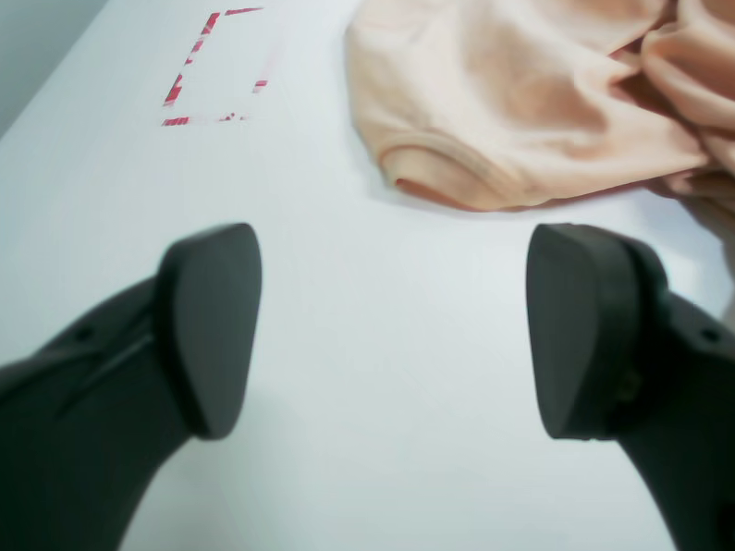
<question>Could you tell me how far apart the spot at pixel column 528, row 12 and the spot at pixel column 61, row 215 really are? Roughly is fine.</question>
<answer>Looks like 33 cm.</answer>
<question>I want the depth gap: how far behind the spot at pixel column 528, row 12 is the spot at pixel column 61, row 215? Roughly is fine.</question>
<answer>6 cm.</answer>
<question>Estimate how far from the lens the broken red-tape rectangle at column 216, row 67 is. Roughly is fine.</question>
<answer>It's about 42 cm away.</answer>
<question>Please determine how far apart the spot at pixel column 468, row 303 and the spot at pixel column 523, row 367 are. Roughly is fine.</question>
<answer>4 cm or so.</answer>
